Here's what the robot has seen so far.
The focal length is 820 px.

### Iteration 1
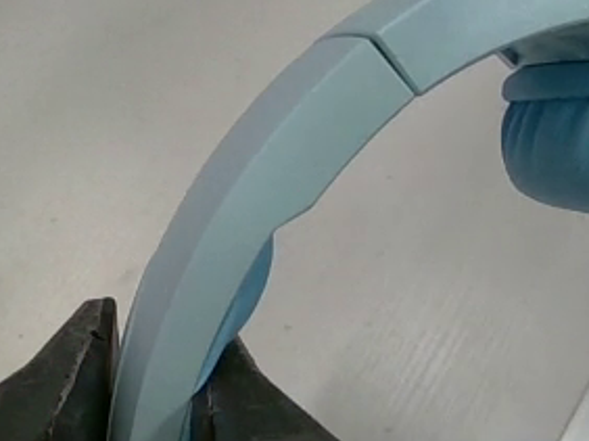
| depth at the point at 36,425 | 3 inches |
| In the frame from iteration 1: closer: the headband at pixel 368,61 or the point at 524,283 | the headband at pixel 368,61 |

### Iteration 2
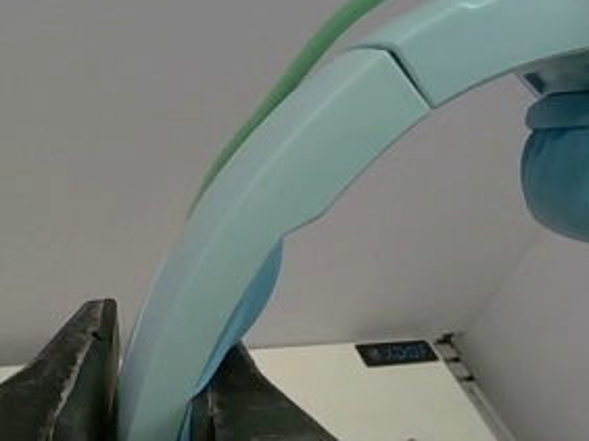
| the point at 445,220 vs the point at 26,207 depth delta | 10 inches |
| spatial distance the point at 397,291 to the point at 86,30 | 20 inches |
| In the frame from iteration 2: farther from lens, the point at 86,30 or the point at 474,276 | the point at 474,276 |
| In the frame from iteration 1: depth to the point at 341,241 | 16 inches |
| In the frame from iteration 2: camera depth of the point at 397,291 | 37 inches |
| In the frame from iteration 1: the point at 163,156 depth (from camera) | 16 inches |
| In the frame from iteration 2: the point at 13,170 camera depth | 24 inches |
